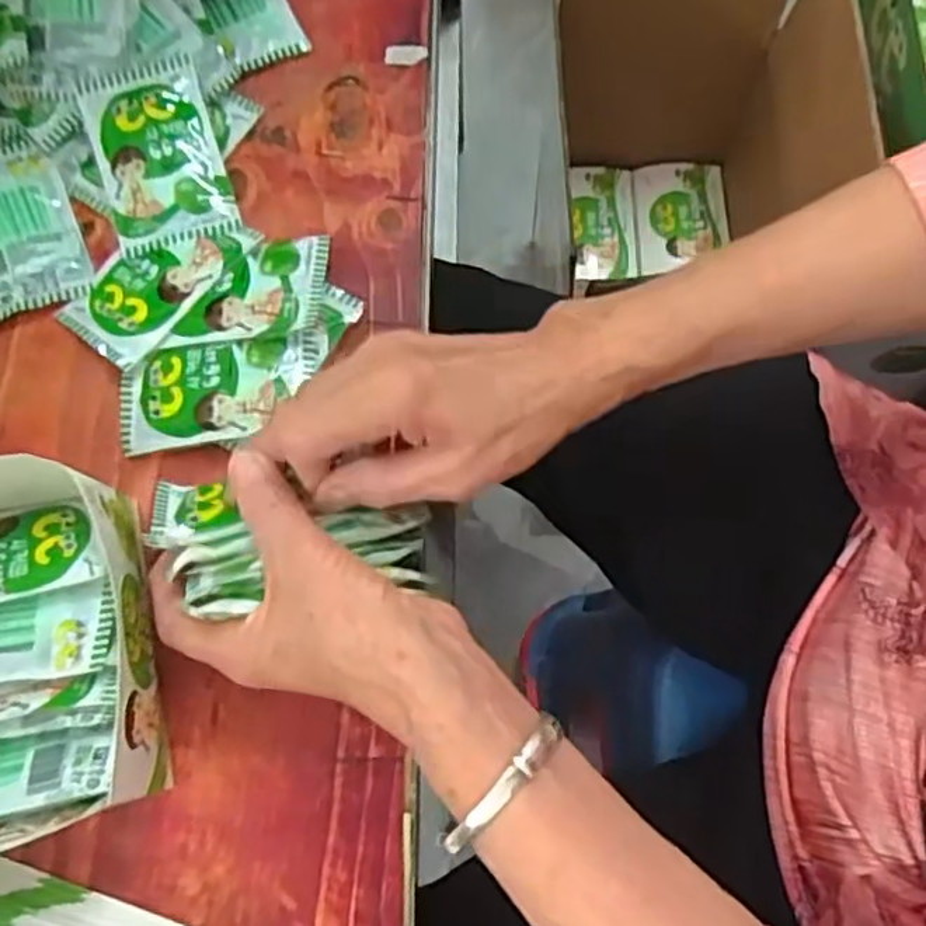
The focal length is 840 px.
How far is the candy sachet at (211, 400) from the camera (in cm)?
43.7
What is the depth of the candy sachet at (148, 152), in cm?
47.6
